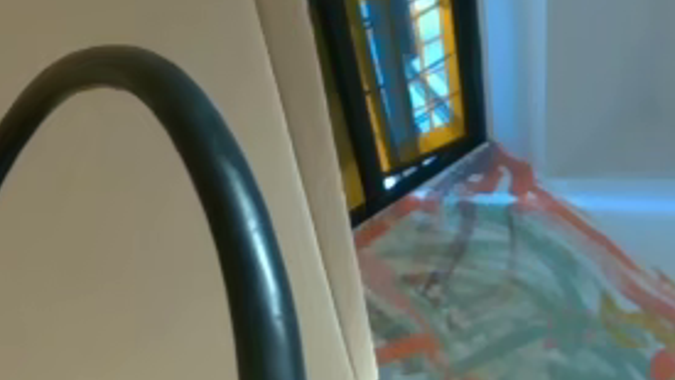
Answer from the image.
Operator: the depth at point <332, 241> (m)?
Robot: Somewhere near 0.710 m.
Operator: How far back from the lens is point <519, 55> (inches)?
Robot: It's roughly 119.8 in from the lens.
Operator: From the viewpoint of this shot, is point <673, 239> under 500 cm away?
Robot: Yes
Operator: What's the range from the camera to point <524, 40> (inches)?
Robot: Roughly 116.4 in from the viewpoint.
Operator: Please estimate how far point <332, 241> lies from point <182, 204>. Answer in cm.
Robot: 18.1 cm or so.
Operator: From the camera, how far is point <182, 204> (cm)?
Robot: Somewhere near 56.8 cm.
